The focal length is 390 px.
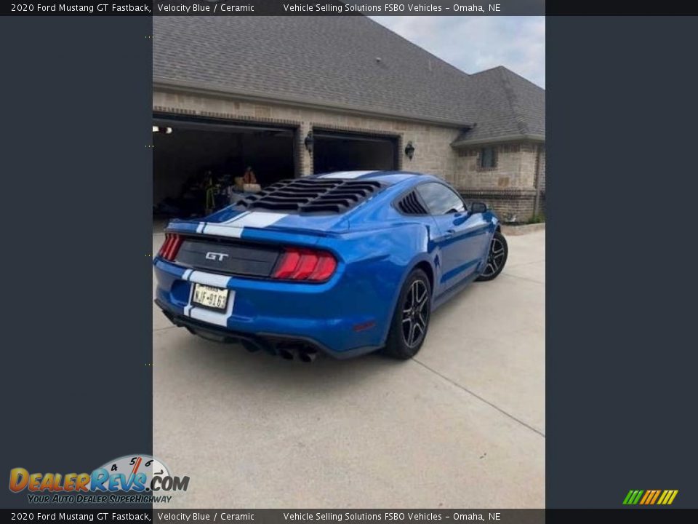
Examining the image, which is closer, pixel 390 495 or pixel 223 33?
pixel 390 495

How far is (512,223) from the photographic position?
11.5 meters

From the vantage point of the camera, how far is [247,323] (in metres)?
2.28

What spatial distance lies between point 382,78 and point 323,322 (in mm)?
11901

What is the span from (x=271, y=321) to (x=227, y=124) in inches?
308

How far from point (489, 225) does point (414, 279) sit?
215cm

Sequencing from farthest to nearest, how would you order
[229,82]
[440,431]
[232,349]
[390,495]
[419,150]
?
1. [419,150]
2. [229,82]
3. [232,349]
4. [440,431]
5. [390,495]

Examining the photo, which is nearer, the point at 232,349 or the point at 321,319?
the point at 321,319

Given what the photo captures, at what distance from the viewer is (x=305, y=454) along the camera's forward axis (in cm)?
202

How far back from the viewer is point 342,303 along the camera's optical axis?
7.50 feet

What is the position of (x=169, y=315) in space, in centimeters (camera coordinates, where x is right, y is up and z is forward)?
(-124, -37, 272)

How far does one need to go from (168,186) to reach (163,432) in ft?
55.3

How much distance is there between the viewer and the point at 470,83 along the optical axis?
51.4 feet

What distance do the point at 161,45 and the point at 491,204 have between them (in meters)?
9.81

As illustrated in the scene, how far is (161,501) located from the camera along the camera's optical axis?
5.74ft

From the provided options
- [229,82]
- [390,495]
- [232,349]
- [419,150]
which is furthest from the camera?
[419,150]

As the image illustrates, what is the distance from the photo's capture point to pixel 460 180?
1330 cm

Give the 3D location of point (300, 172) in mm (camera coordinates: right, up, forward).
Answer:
(-1212, 2232, 9859)

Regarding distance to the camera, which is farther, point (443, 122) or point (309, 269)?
point (443, 122)

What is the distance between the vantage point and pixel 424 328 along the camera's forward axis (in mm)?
3125

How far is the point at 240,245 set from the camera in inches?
96.3

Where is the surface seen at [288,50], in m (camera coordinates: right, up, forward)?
(-1.68, 5.83, 10.87)

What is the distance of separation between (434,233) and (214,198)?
1124 centimetres
